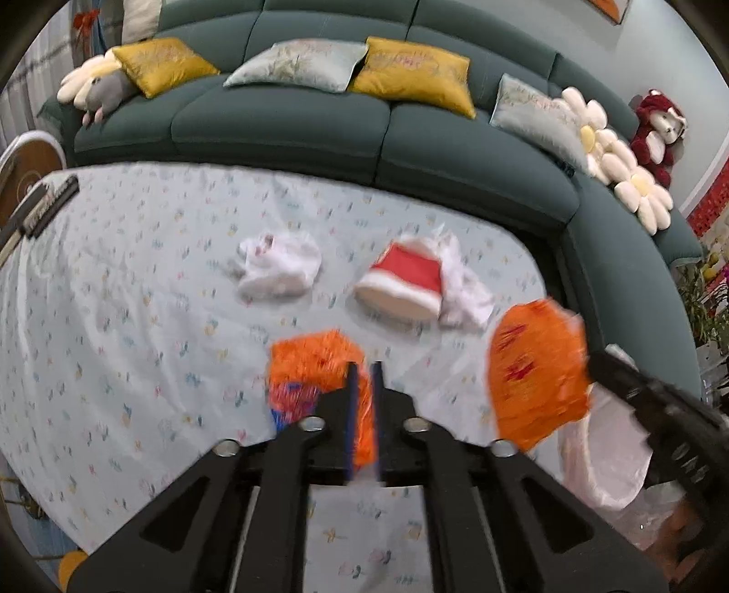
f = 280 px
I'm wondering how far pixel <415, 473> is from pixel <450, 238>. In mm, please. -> 293
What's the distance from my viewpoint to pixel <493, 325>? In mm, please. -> 314
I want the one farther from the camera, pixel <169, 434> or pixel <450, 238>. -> pixel <450, 238>
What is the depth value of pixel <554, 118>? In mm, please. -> 719
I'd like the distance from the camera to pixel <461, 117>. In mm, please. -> 748
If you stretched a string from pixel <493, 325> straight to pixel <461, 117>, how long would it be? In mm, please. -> 774
